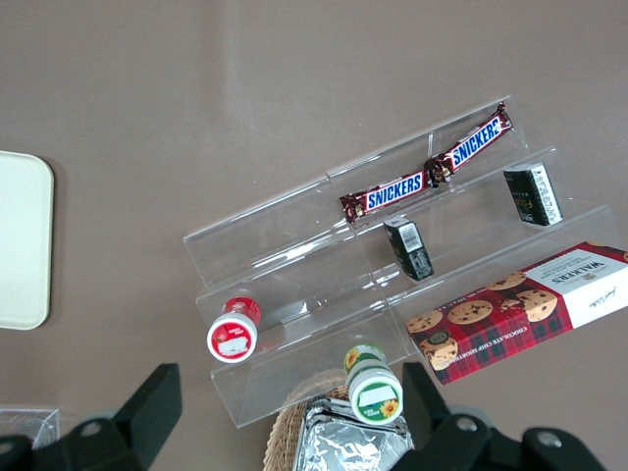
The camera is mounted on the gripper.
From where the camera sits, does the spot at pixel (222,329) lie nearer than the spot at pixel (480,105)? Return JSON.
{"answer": true}

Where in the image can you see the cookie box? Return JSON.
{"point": [519, 309]}

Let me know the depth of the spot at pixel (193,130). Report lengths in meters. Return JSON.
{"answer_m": 0.558}

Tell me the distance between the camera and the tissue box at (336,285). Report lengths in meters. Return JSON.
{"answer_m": null}

